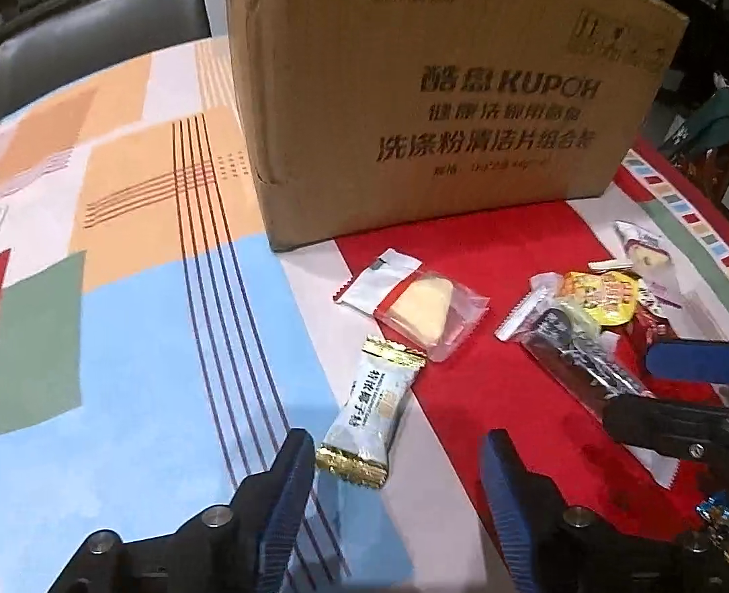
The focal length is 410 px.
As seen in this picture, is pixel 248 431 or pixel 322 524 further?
pixel 248 431

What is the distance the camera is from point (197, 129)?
29.2 cm

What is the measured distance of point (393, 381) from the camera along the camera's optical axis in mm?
156

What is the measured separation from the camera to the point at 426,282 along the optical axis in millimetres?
188

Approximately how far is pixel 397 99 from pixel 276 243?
3.57 inches

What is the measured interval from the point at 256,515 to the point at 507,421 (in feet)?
0.37

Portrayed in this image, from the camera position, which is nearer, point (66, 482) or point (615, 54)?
point (66, 482)

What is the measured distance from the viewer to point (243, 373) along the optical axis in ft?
0.55

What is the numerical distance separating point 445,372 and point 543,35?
0.510ft

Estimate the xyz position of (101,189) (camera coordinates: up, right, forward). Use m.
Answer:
(0.080, -0.189, 0.247)

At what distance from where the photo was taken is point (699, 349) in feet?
0.42

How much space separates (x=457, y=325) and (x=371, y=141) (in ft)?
0.29

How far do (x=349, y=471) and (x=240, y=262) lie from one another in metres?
0.12

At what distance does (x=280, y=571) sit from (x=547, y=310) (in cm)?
15.0

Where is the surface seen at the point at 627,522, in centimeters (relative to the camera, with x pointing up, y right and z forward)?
(-9.2, 10.8, 12.6)

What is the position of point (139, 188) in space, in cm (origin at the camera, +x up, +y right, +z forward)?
(7.5, -15.3, 24.5)

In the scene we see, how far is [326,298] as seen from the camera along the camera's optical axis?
0.628 ft

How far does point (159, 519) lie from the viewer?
0.12 m

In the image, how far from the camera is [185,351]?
17.1 cm

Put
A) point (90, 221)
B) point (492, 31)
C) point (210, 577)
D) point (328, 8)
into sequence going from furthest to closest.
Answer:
point (90, 221) > point (492, 31) > point (328, 8) > point (210, 577)

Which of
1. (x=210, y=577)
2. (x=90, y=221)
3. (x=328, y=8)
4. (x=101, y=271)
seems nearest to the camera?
(x=210, y=577)

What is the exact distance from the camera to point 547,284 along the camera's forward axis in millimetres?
179
